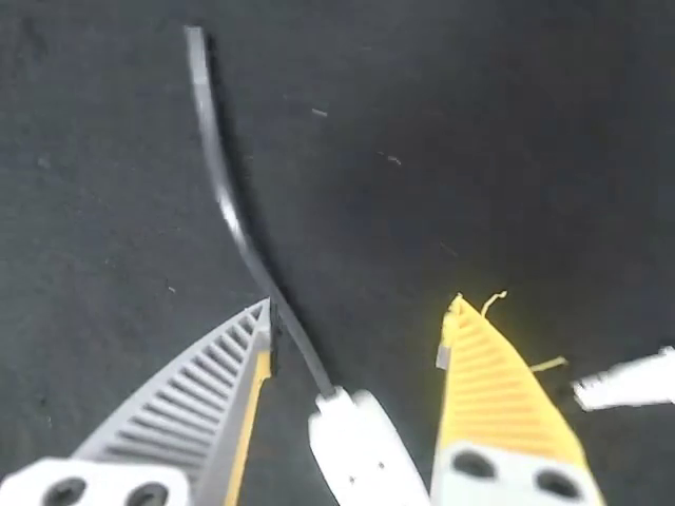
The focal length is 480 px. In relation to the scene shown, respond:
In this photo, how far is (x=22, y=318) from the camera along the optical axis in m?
0.161

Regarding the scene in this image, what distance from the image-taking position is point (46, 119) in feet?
0.483

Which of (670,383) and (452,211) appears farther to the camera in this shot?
(670,383)

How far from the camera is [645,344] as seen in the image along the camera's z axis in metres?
0.189

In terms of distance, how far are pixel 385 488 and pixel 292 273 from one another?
95 mm

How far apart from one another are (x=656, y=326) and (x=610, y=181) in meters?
0.063

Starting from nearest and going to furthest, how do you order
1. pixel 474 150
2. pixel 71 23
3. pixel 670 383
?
1. pixel 71 23
2. pixel 474 150
3. pixel 670 383

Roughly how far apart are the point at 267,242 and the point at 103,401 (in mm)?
82

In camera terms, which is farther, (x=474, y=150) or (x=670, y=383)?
(x=670, y=383)

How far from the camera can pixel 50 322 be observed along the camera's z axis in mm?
162

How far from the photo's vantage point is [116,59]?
0.145 m

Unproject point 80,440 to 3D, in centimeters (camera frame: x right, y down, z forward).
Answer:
(-8.9, 7.1, 17.5)

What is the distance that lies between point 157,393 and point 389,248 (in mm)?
99

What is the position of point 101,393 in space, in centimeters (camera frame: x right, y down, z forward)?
(-7.9, 5.2, 17.1)

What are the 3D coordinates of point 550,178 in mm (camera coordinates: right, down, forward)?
(79, -24, 169)

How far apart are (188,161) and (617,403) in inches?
7.50

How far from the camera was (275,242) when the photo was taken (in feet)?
0.539

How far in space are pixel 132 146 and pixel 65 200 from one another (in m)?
0.028

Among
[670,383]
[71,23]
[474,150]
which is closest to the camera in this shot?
[71,23]

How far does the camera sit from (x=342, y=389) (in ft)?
0.593

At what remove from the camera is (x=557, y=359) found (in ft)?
0.616

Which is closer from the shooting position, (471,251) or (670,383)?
(471,251)

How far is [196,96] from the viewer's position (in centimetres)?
15.0
